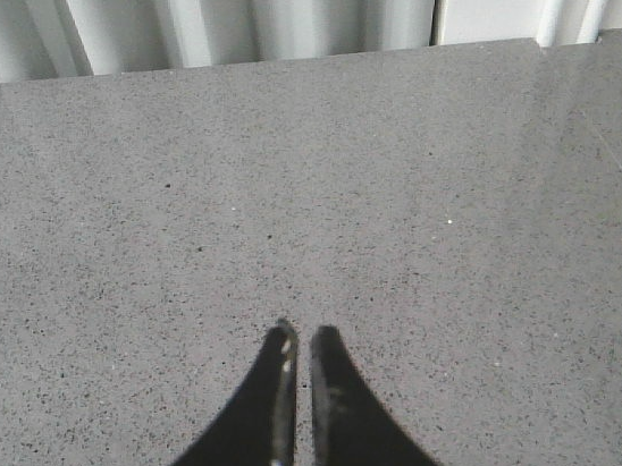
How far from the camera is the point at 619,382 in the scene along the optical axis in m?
0.369

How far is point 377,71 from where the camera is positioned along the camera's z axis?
25.02 inches

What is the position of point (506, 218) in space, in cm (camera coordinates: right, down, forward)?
(16.4, -1.3, 47.3)

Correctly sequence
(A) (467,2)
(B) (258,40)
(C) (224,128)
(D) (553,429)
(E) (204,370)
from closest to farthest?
(D) (553,429) → (E) (204,370) → (C) (224,128) → (A) (467,2) → (B) (258,40)

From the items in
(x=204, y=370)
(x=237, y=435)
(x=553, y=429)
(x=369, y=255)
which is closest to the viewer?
(x=237, y=435)

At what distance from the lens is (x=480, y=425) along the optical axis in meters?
0.356

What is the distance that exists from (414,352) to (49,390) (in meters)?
0.254

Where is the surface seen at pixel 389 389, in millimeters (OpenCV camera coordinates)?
(52, 104, 375)

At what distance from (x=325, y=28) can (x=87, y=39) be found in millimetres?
281

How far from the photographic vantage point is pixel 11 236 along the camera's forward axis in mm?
489

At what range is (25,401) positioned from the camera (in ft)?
1.252

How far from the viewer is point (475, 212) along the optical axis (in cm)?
47.9

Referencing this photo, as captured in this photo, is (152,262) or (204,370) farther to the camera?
(152,262)

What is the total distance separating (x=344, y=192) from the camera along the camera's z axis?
50.5cm

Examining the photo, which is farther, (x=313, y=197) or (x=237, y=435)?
(x=313, y=197)

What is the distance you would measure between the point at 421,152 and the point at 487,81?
14.4cm

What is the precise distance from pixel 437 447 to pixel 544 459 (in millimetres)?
61

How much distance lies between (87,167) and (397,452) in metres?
0.540

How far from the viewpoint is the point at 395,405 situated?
36.8 cm

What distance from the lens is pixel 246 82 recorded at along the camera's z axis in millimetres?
637

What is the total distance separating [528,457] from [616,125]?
35.5 cm

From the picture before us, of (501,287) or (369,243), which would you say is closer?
(501,287)

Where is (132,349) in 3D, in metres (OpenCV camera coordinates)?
(-0.130, 0.085, 0.406)
